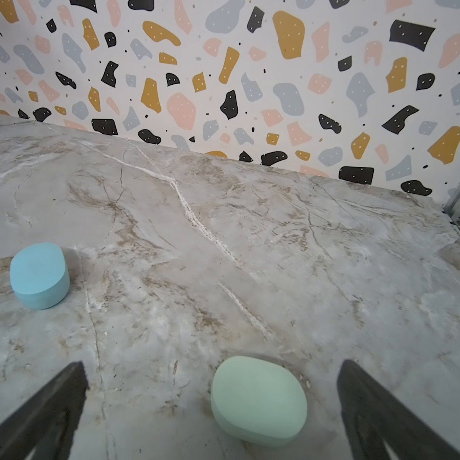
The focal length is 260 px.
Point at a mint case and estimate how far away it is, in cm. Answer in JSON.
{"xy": [258, 398], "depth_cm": 16.1}
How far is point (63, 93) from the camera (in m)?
0.52
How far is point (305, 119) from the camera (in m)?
0.43
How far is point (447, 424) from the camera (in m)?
0.18
